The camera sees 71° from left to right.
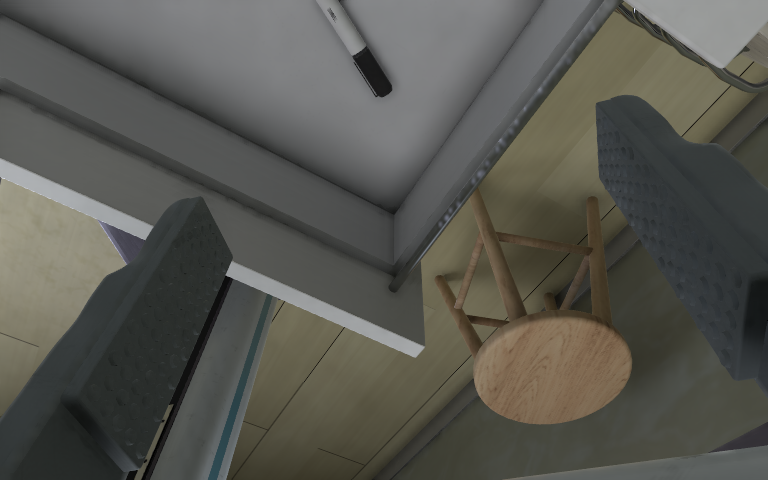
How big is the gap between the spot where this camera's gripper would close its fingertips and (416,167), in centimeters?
45.3

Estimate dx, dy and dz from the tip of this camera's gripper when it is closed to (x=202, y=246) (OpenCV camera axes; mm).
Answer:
(-51, 16, -4)

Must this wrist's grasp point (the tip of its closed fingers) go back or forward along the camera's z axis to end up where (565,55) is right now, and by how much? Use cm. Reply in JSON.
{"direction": "forward", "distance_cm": 25.7}

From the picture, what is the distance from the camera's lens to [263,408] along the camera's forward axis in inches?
70.00

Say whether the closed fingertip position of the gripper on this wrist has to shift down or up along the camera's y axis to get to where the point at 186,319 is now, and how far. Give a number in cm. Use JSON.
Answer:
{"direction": "down", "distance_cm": 3.3}

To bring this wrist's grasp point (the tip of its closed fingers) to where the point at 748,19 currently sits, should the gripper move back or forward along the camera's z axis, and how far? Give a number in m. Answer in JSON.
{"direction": "forward", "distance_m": 0.162}

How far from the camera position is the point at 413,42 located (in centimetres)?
51.8

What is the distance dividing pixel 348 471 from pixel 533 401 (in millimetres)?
1135

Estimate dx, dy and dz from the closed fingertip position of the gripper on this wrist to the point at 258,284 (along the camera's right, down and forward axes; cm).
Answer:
(-11.0, 5.2, 31.3)

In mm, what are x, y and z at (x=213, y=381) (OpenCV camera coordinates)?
(-247, 205, 780)

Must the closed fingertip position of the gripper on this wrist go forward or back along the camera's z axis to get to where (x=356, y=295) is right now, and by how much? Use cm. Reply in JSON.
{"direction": "forward", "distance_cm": 35.3}

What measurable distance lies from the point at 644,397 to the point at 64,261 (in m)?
1.46

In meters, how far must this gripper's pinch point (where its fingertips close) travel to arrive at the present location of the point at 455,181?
0.35

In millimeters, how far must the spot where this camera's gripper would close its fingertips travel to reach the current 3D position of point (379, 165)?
452

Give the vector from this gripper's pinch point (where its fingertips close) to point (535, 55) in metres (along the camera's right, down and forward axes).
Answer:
(0.124, -0.141, 0.307)

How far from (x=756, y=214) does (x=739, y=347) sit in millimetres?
20

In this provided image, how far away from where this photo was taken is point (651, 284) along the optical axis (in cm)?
119.4

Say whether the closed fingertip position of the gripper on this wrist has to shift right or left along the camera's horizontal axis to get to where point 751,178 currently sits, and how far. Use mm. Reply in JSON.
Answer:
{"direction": "right", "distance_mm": 58}

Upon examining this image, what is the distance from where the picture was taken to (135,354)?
108mm

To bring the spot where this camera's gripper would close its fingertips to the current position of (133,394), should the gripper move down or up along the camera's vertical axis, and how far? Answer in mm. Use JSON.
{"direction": "down", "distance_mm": 44}
